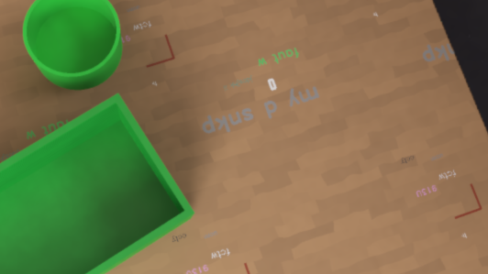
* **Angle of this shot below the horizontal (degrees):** 77 degrees
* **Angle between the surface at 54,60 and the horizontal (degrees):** 0 degrees
